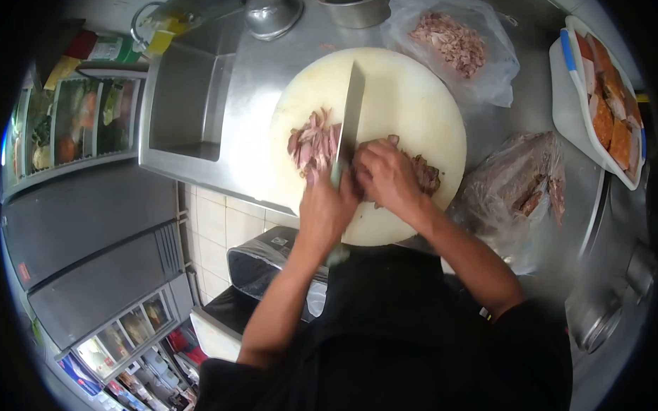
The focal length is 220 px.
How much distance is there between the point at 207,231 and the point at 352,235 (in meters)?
1.713

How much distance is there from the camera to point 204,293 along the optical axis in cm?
194.1

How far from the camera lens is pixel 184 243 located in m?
1.706

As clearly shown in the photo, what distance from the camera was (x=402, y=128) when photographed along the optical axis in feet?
1.108

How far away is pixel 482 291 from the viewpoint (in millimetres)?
229

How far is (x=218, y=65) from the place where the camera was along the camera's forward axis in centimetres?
79.6

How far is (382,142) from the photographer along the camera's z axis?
0.320 metres

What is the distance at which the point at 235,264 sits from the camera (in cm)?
113.3

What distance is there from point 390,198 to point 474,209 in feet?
0.627

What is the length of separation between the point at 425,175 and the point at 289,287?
26.9 cm

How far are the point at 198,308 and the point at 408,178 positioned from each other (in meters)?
1.084

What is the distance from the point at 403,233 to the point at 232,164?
47.2 centimetres

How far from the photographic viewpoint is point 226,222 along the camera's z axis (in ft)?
5.243

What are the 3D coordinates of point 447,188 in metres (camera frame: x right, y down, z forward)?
(0.204, -0.028, 0.334)

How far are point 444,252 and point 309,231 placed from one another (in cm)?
19.5

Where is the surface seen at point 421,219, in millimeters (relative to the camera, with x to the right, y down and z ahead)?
(130, 21, 287)

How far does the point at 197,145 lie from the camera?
94.3 cm

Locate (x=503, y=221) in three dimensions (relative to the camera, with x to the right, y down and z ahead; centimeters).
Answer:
(32.1, 3.1, 30.2)
